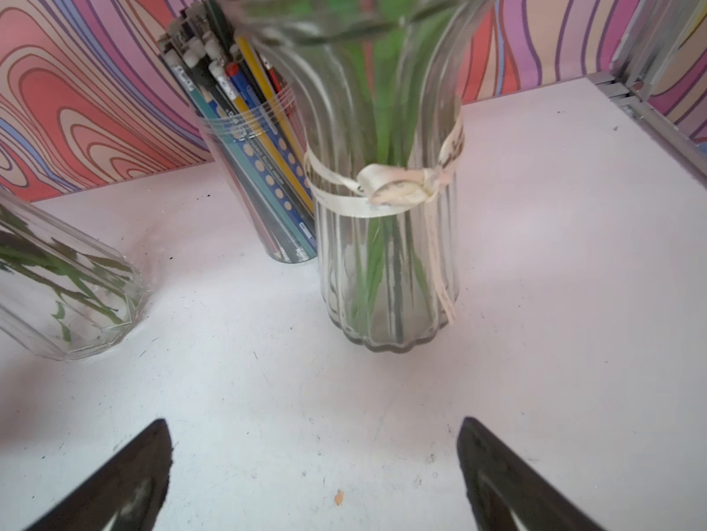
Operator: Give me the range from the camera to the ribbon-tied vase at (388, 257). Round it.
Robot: It's roughly 16cm from the lens.
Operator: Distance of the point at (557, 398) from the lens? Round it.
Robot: I'd say 21cm.
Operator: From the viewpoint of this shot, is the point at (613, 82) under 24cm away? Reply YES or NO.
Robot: NO
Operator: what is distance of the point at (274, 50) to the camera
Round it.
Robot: The point at (274, 50) sits about 9cm away.
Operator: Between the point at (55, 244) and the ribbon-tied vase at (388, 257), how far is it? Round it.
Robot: My estimate is 28cm.
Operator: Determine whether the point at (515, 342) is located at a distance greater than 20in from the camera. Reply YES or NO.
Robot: NO
